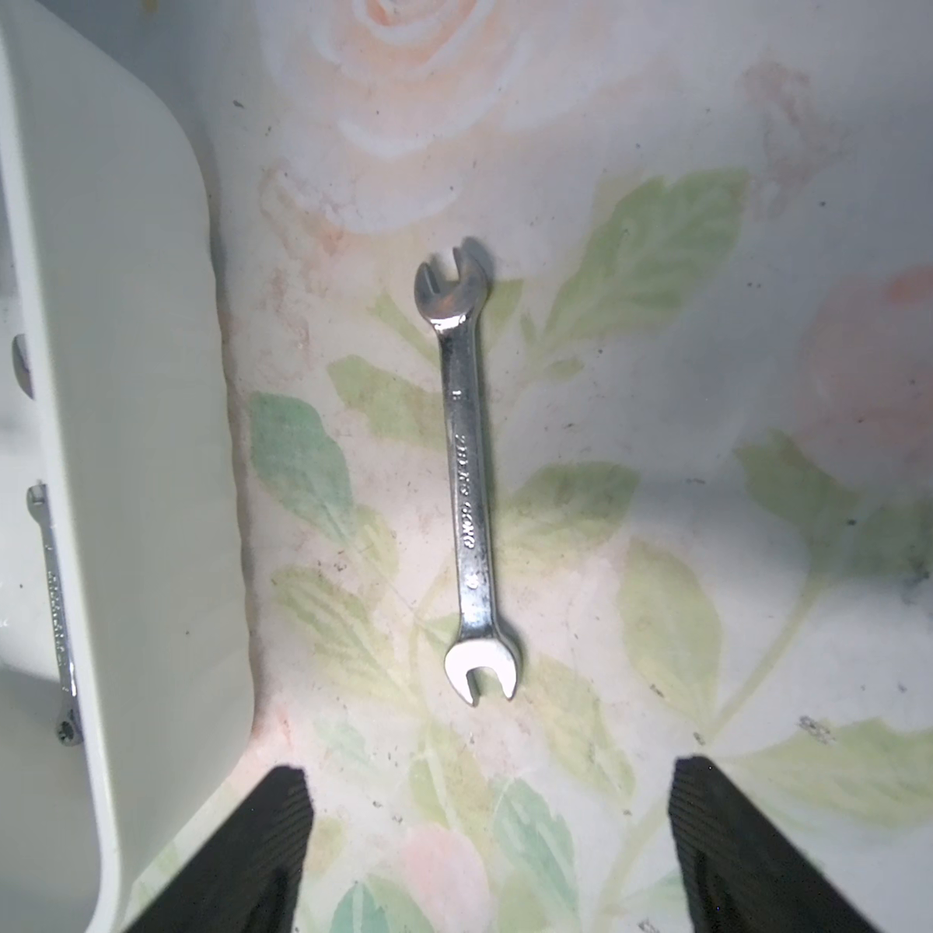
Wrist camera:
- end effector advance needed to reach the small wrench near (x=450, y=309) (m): 0.087
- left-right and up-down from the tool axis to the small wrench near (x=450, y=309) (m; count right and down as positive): -0.007, -0.062
